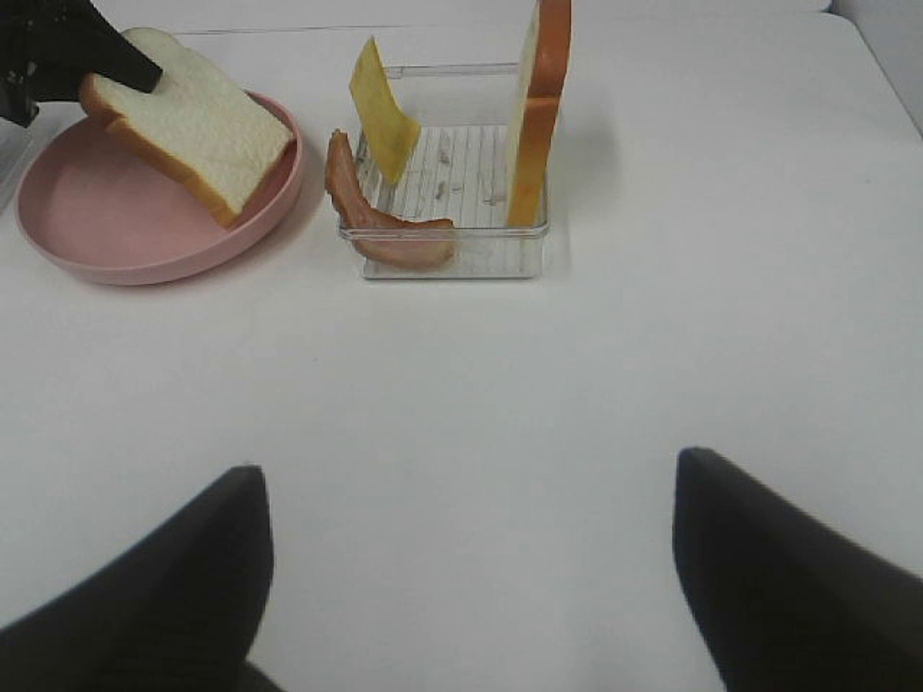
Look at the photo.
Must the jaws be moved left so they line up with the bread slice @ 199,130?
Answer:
yes
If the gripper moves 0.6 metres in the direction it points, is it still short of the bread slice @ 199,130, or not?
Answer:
no
